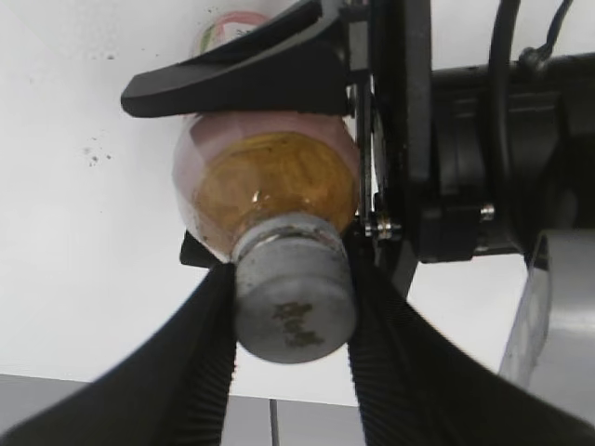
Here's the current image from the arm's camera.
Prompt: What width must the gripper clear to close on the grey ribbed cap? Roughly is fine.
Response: Approx. 3 centimeters

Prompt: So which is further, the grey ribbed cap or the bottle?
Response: The bottle

